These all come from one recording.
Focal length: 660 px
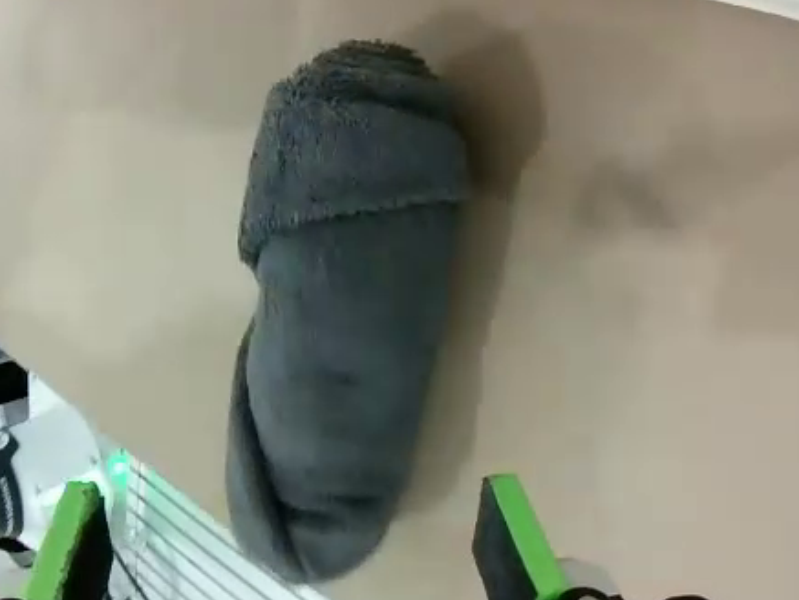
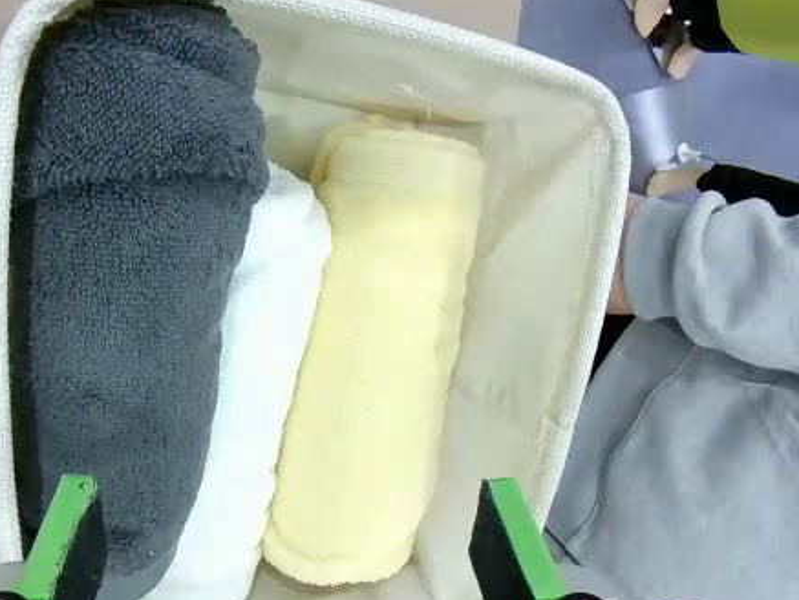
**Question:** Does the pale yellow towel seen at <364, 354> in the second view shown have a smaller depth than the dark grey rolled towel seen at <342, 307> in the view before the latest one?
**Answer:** nope

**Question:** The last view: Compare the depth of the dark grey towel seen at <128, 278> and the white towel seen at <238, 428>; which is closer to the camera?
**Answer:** dark grey towel

